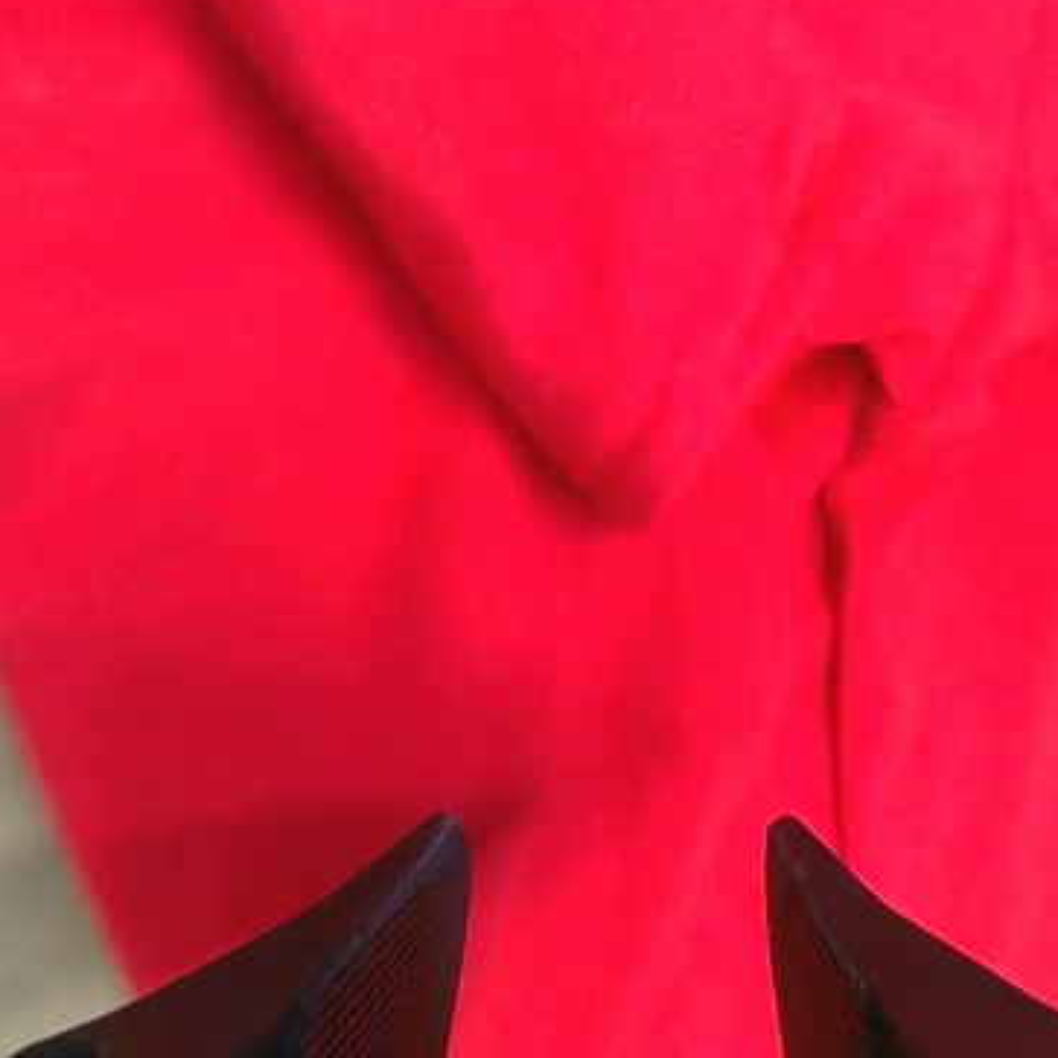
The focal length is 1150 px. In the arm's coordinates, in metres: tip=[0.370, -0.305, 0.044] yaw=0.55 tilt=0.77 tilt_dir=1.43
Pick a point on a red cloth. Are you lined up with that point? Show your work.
Red cloth: pixel (537, 409)
Going straight down, the gripper lands at: (547, 797)
Error right in the picture ≈ -0.002 m
Error up in the picture ≈ 0.054 m
Picture right, in the arm's axes = (cos(yaw), sin(yaw)) = (cos(0.55), sin(0.55)) = (0.853, 0.523)
Picture up, in the arm's axes = (-sin(yaw), cos(yaw)) = (-0.523, 0.853)
Move = error right × picture right + error up × picture up = -0.002 × (0.853, 0.523) + 0.054 × (-0.523, 0.853) = (-0.030, 0.045) m
Goal = tip + move = (0.370, -0.305) + (-0.030, 0.045) = (0.340, -0.260) m
Length of the move = √((-0.030)² + 0.045²) = 0.054 m
Lined up (within 0.02 m)? 0.054 ≥ 0.02, so no
